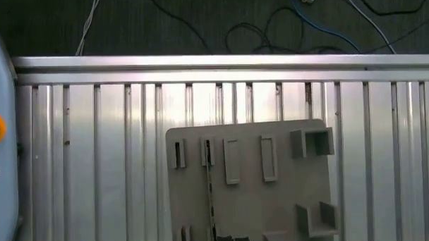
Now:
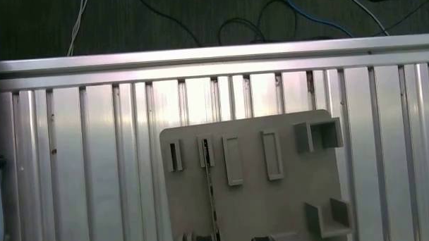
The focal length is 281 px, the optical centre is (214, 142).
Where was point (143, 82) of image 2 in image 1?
[153, 83]
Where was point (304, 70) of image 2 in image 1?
[303, 82]
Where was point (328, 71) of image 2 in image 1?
[325, 84]
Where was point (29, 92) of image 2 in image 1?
[47, 87]
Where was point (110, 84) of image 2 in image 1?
[123, 83]
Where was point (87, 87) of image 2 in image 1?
[102, 85]
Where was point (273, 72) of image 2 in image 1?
[274, 82]
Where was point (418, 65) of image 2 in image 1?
[410, 83]
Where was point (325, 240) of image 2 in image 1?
[313, 240]
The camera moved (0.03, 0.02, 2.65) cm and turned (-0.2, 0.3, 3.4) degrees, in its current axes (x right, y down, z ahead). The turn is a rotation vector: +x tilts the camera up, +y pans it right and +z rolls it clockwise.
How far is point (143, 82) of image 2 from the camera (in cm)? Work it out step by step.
Same point in image 1: (153, 83)
Lens distortion: small
Without the rotation = (153, 83) rotated by (0.2, -0.3, -3.4) degrees = (148, 86)
Disparity in x = 148 - 143 = 5 px, too small to triangulate
Depth ≈ 34.0 cm
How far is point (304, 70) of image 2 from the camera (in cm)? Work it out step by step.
Same point in image 1: (303, 82)
Lens distortion: small
Without the rotation = (303, 82) rotated by (0.2, -0.3, -3.4) degrees = (298, 76)
Disparity in x = 298 - 304 = -6 px, too small to triangulate
Depth ≈ 34.7 cm
